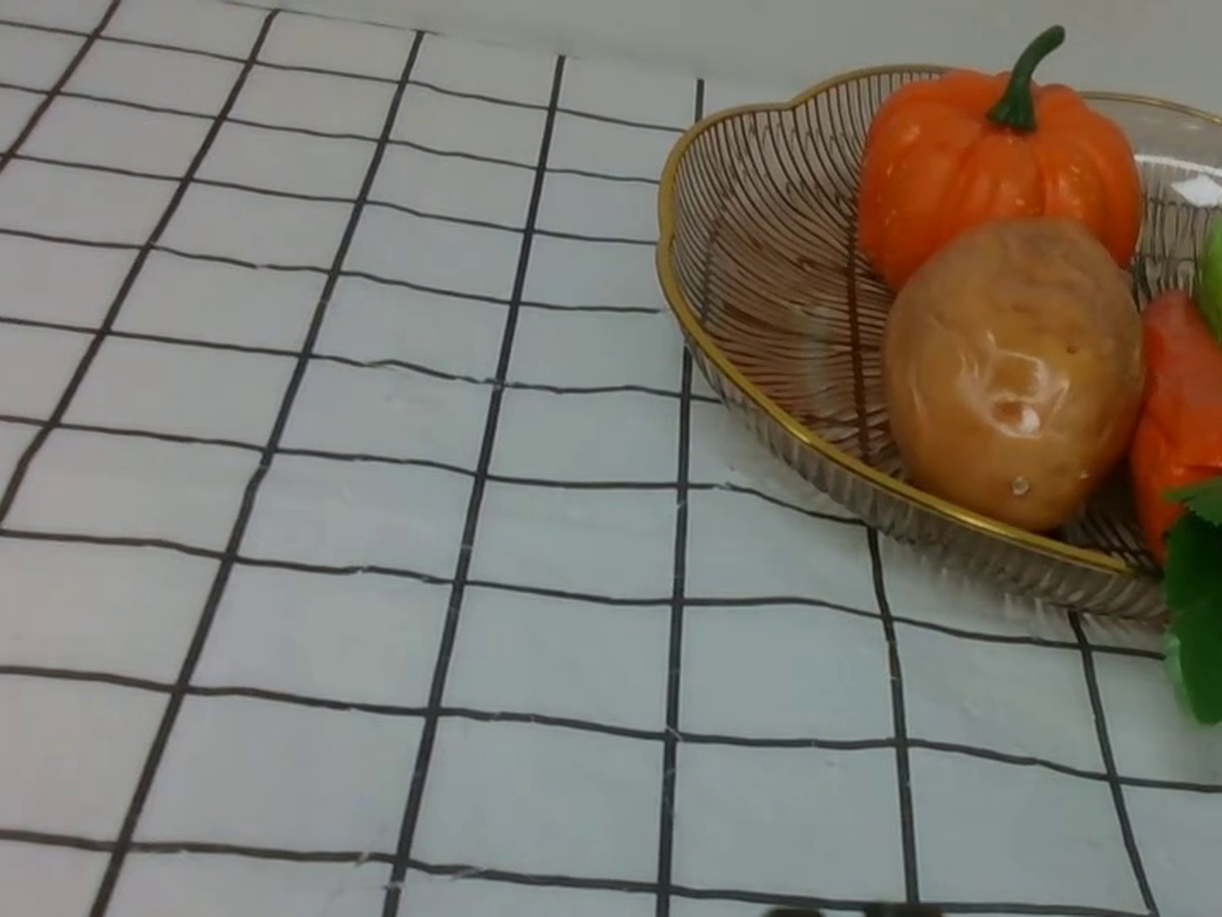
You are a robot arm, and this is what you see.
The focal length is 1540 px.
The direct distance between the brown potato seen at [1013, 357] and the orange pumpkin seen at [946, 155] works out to 10.4 cm.
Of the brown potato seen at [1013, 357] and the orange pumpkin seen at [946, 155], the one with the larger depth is the orange pumpkin.
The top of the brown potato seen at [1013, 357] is 5.7 cm above the table.
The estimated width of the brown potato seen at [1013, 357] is 5.9 cm.
